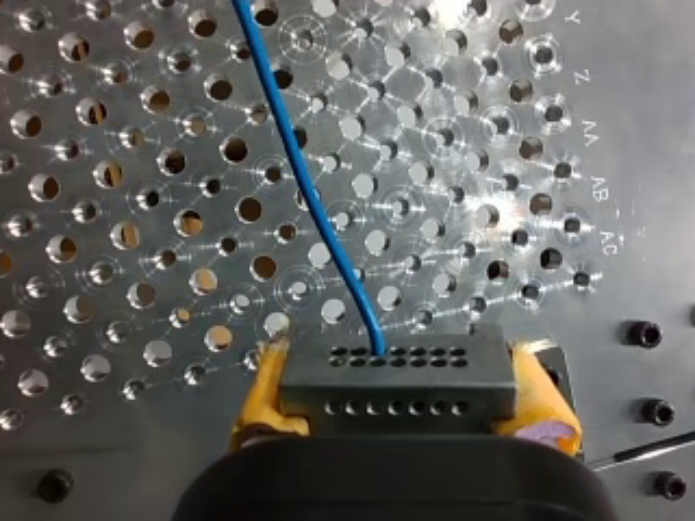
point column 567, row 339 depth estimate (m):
0.235
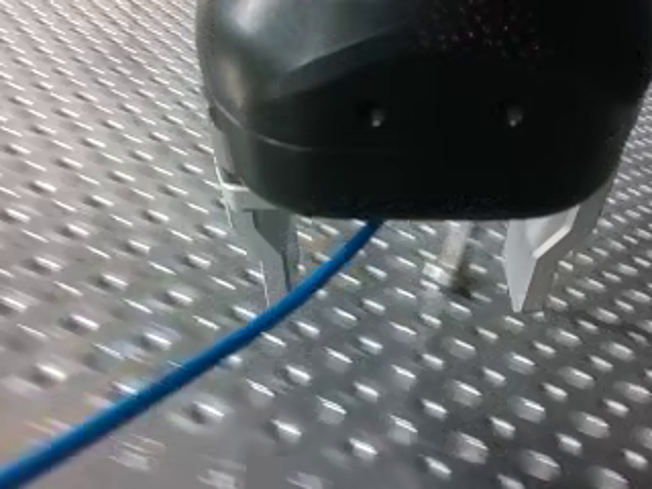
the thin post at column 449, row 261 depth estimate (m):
0.225
